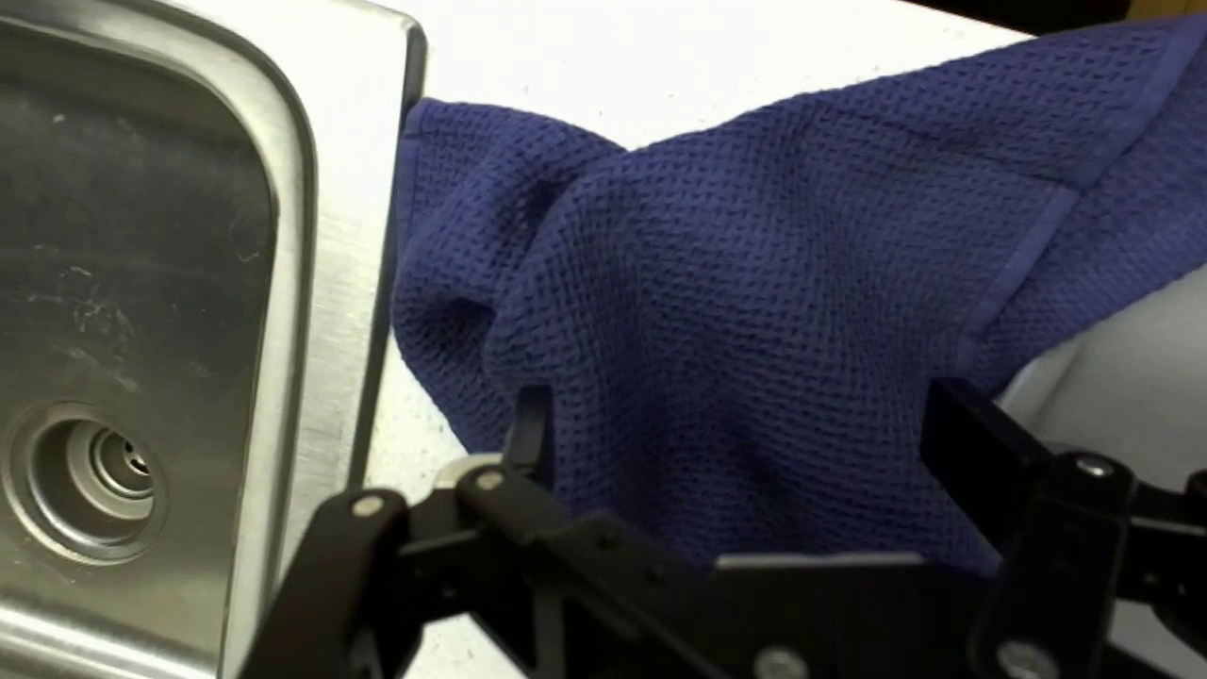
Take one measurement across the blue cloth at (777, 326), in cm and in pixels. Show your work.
Actual span ~ 23.7 cm
Edge pixels: (410, 367), (1165, 284)
Span in the image = sqrt((1165 - 410)**2 + (367 - 284)**2) = 760 px
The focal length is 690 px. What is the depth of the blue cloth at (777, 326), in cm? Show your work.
Distance from the camera = focal length * actual span / span in the image = 690 * 23.7 / 760 = 21.5 cm
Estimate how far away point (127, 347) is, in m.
0.425
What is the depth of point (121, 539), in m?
0.475
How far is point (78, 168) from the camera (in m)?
0.394
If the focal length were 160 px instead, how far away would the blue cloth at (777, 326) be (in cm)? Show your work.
Distance from the camera = focal length * actual span / span in the image = 160 * 23.7 / 760 = 5.0 cm
